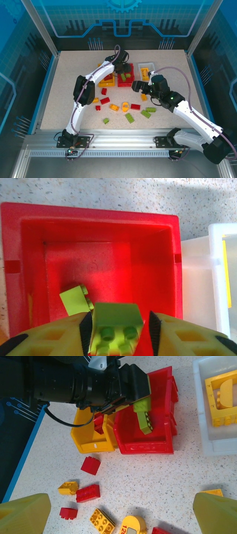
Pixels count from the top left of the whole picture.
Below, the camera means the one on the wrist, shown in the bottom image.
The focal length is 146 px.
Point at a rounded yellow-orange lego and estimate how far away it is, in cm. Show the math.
Position in the image: (130, 527)
Edge pixels: (121, 524), (146, 524)
Apparent size = 146 - 121 = 25 px
Real size ~ 4.7 cm
Distance = focal length * real size / apparent size = 146 * 4.7 / 25 = 27.4 cm
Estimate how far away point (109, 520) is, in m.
0.311
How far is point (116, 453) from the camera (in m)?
0.389
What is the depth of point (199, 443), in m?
0.290
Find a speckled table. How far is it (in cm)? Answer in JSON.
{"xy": [177, 478], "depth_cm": 28.7}
